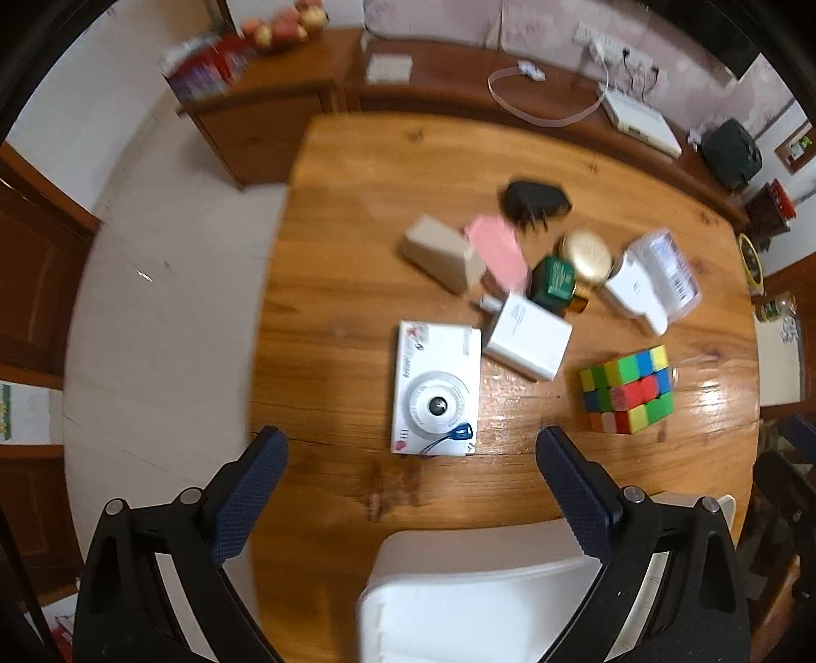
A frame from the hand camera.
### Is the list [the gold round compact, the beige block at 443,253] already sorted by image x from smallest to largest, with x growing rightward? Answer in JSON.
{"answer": "no"}

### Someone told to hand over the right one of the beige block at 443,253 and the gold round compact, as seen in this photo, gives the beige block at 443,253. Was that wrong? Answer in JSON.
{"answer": "yes"}

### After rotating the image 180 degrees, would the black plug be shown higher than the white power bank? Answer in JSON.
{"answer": "no"}

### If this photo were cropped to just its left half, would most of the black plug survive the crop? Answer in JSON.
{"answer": "no"}

